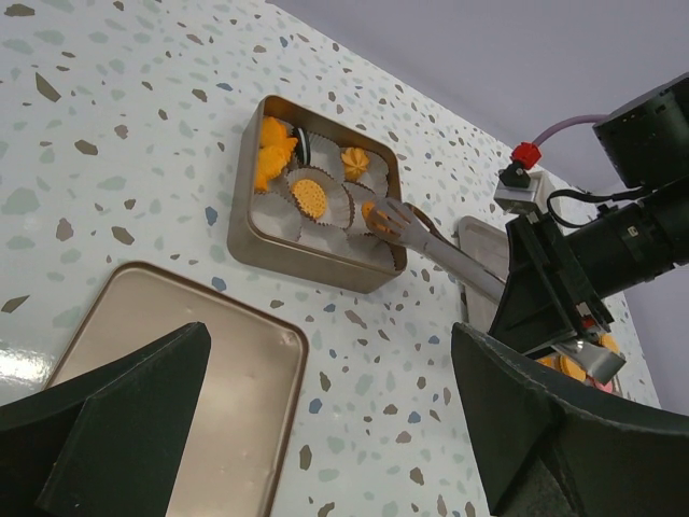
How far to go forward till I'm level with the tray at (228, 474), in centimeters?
1.4 centimetres.
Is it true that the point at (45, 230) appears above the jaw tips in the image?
Yes.
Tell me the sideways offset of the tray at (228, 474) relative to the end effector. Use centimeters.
Left by 8.8 centimetres.
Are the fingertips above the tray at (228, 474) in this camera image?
Yes.
